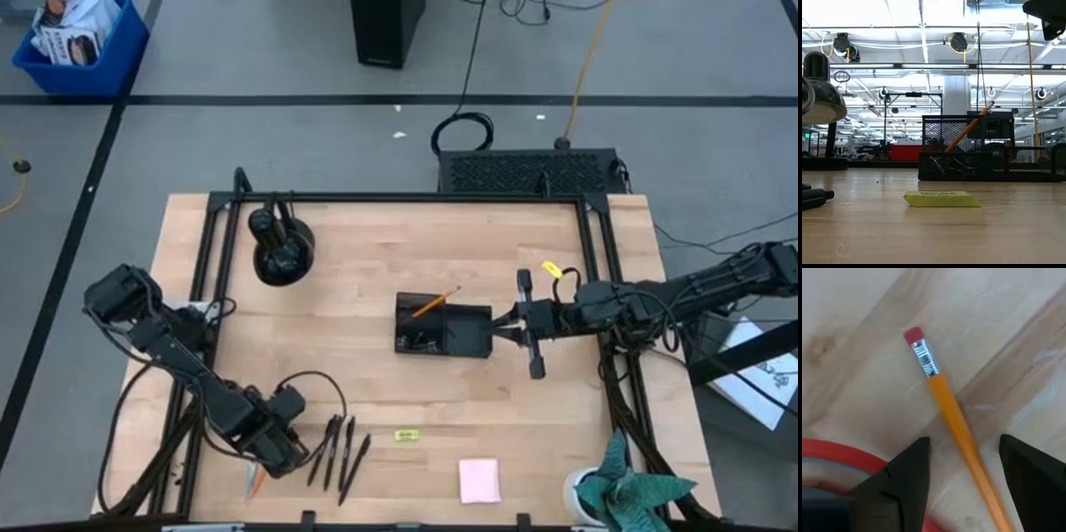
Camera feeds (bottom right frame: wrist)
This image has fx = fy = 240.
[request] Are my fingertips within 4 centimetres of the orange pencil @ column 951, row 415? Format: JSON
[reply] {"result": true}
